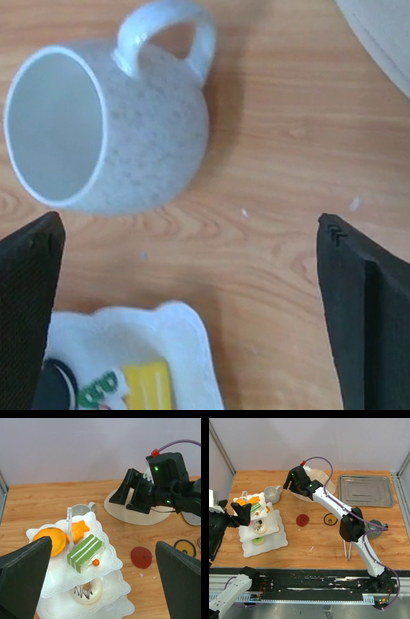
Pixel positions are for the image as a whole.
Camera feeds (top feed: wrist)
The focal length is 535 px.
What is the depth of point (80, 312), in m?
0.348
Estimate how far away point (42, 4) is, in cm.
39.0
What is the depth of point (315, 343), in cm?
27.9
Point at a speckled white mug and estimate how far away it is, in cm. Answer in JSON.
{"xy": [108, 126], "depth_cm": 23.9}
